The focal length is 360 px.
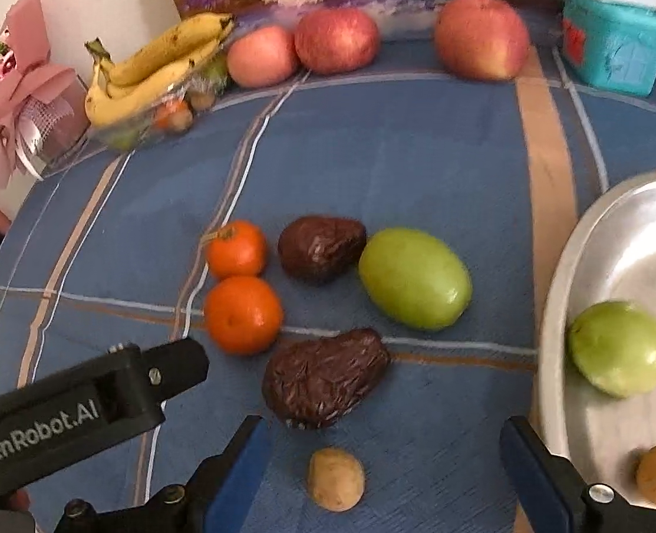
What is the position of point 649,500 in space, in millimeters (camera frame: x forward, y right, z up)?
(76, 124, -88)

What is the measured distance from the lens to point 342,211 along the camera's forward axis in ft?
0.675

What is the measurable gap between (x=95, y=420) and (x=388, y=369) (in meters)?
0.119

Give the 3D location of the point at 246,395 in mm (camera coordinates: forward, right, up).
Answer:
(169, -42, -62)

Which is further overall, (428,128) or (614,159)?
(428,128)

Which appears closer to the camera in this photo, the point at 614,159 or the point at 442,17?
the point at 614,159

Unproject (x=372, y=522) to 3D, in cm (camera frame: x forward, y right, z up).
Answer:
(12.1, 1.5, -10.4)

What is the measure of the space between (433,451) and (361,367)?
4.7 cm

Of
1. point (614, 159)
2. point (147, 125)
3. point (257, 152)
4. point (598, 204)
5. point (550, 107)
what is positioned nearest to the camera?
point (598, 204)

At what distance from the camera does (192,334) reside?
0.199 metres

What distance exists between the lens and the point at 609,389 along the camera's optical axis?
9.9cm

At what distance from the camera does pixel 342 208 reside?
0.207 m

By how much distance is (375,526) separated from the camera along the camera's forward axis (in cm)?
11.9

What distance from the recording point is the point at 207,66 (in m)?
0.315

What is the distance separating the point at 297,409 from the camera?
0.433 feet

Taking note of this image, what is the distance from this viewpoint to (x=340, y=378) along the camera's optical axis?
0.136 m

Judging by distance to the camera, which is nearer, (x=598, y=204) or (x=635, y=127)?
(x=598, y=204)

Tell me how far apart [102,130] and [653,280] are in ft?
1.645

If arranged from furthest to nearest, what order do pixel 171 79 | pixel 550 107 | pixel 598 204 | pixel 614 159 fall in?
pixel 171 79
pixel 550 107
pixel 614 159
pixel 598 204

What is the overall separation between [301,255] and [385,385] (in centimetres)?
7.2

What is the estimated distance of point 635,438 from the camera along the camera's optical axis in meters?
0.098

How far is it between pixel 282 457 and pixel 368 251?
0.100 m

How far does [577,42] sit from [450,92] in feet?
0.416
